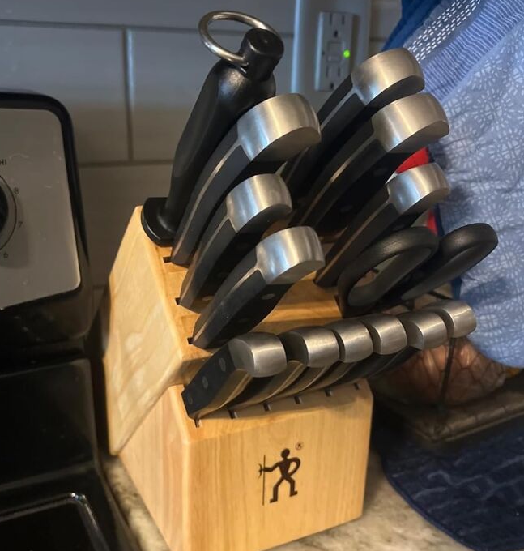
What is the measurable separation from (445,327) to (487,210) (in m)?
0.16

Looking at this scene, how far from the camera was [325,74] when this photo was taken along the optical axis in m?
0.70

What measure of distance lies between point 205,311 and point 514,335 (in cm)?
31

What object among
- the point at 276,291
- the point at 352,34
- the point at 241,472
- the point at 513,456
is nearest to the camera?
the point at 276,291

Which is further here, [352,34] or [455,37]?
[352,34]

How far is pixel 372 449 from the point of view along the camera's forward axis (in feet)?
1.90

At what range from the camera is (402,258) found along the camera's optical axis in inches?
14.9

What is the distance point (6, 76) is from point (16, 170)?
0.56 ft

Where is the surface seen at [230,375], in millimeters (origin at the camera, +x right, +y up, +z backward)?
(-18, -57, -354)

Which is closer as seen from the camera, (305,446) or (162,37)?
(305,446)

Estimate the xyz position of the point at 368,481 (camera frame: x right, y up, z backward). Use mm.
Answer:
(92, -179, -539)

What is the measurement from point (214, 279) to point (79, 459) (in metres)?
0.23

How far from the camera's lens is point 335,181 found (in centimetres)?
39

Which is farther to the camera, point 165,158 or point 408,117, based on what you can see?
point 165,158

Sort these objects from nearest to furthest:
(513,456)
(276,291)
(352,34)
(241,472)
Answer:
(276,291)
(241,472)
(513,456)
(352,34)

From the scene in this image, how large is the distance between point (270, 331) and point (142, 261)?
106mm

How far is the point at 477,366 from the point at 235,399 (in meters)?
0.28

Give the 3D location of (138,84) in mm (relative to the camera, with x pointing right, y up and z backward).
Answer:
(-123, 189, -617)

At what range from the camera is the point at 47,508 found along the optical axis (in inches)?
18.6

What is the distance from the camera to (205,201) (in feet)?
1.18

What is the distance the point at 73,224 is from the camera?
0.47 meters

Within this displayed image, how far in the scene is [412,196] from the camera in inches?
14.3

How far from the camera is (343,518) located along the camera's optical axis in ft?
1.60
